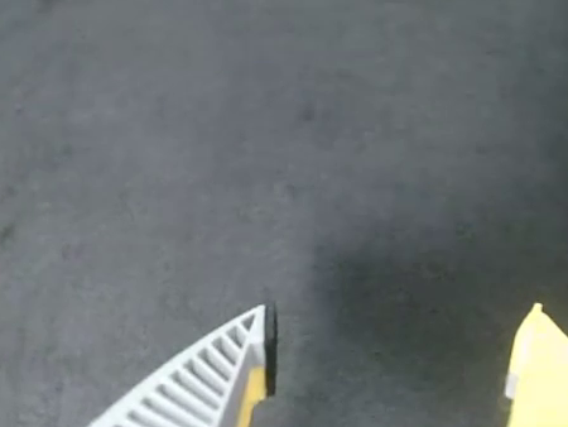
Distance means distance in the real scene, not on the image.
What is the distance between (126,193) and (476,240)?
0.284ft

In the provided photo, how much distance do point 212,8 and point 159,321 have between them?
78mm

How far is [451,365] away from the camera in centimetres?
14.0

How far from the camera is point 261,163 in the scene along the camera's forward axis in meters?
0.14

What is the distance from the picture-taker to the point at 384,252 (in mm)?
139

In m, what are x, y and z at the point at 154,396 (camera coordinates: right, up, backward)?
(-0.022, -0.031, -0.096)

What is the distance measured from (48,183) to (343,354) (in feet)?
0.28

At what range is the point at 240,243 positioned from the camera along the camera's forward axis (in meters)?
0.14

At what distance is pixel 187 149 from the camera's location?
142 millimetres

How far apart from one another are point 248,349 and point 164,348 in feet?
0.15

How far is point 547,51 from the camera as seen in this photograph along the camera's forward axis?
0.13m

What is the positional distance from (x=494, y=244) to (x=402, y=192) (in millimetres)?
25

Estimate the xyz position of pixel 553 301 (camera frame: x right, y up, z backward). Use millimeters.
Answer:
(65, -21, -137)

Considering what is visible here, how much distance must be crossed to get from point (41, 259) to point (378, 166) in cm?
8.8

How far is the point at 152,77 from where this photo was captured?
142mm

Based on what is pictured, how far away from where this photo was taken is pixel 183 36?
141mm

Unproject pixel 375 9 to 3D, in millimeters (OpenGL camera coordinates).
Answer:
(21, 47, -136)

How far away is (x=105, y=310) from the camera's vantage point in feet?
0.48
